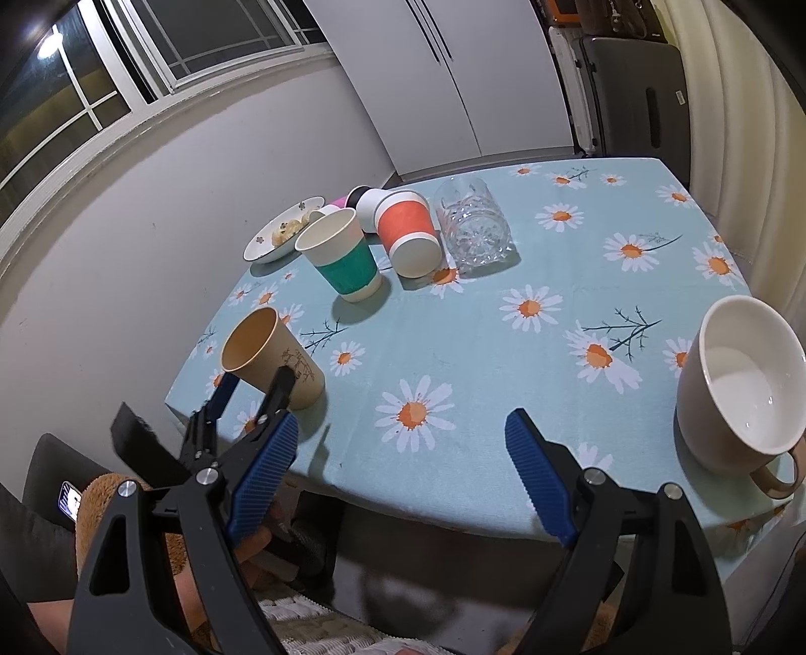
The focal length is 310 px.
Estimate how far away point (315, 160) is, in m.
1.125
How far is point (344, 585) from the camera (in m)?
0.505
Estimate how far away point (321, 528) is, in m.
0.564
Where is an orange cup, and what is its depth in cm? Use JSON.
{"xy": [404, 226], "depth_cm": 31.4}
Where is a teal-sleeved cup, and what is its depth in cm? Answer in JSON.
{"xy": [334, 244], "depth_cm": 29.6}
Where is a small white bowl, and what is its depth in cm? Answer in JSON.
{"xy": [261, 240], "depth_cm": 63.4}
